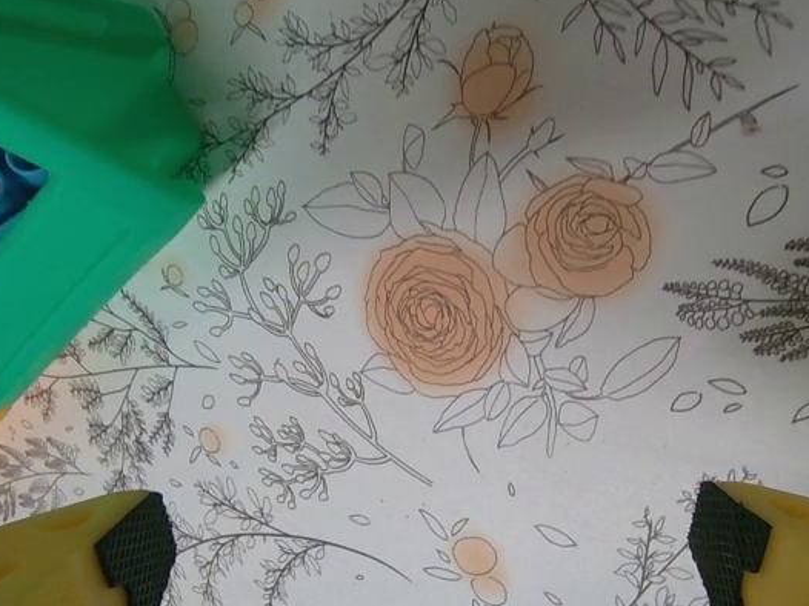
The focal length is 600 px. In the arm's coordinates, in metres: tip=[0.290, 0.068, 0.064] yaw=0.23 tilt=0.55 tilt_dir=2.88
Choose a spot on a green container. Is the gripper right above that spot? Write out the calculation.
Green container: pixel (48, 66)
Where the gripper would land: (537, 400)
Error right in the picture ≈ -0.095 m
Error up in the picture ≈ 0.077 m
Picture right, in the arm's axes = (cos(yaw), sin(yaw)) = (cos(0.23), sin(0.23)) = (0.974, 0.228)
Picture up, in the arm's axes = (-sin(yaw), cos(yaw)) = (-0.228, 0.974)
Move = error right × picture right + error up × picture up = -0.095 × (0.974, 0.228) + 0.077 × (-0.228, 0.974) = (-0.110, 0.053) m
Target = tip + move = (0.290, 0.068) + (-0.110, 0.053) = (0.180, 0.121) m
Length of the move = √((-0.110)² + 0.053²) = 0.122 m
Lined up (within 0.02 m)? 0.122 ≥ 0.02, so no
